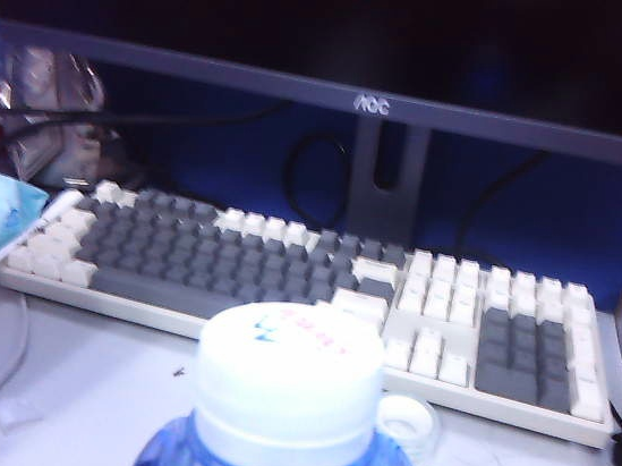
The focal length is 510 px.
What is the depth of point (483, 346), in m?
0.349
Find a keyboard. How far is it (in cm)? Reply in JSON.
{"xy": [496, 345], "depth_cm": 34.9}
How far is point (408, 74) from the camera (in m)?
0.330
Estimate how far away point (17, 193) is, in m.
0.450
